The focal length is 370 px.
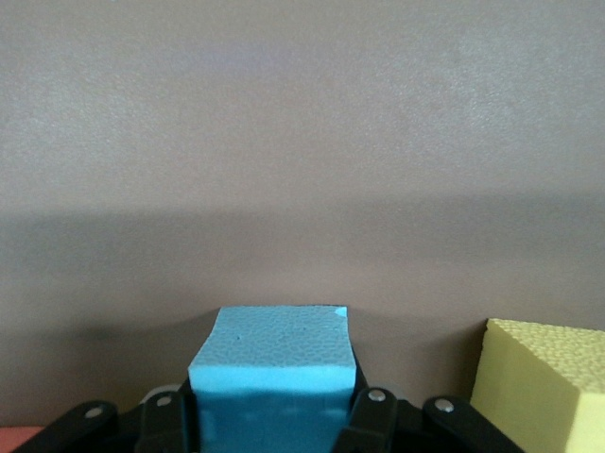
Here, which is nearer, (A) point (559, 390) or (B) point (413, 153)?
(A) point (559, 390)

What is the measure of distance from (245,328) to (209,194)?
0.061m

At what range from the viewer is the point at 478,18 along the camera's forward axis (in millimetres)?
154

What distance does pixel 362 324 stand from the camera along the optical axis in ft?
0.580

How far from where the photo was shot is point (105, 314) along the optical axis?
173 millimetres

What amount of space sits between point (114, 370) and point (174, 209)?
0.284ft

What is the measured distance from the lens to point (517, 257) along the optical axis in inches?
6.82

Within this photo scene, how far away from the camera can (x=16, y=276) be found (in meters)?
0.168

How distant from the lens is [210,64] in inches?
6.06

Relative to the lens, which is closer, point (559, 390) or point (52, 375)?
point (559, 390)

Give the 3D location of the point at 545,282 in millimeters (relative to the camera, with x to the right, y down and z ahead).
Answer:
(117, 27, 176)

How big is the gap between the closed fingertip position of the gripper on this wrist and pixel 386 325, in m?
0.054

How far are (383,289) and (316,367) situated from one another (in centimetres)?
6.8

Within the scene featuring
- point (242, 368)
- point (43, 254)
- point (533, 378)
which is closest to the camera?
point (242, 368)

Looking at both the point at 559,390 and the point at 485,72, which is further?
the point at 485,72

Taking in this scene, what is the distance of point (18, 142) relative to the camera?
158mm

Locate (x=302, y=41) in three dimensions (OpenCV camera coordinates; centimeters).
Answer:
(-0.1, -7.9, 15.3)

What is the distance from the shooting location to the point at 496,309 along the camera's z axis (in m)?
0.178

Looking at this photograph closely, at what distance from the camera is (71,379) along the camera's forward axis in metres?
0.178

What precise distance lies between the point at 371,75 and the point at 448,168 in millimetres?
54

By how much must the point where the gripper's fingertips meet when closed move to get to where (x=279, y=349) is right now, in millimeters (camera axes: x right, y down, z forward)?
(2, -17, -36)

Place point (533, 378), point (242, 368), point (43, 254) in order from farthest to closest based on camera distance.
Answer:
point (43, 254) > point (533, 378) > point (242, 368)

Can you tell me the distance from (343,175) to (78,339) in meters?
0.148

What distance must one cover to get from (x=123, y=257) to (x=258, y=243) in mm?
63

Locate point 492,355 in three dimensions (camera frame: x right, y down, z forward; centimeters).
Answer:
(9.0, 6.1, 17.3)

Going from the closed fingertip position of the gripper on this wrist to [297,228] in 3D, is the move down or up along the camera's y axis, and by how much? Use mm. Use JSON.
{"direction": "up", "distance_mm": 59}

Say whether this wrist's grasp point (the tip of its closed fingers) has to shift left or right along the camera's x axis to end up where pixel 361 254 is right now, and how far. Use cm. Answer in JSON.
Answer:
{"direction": "right", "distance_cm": 3.7}
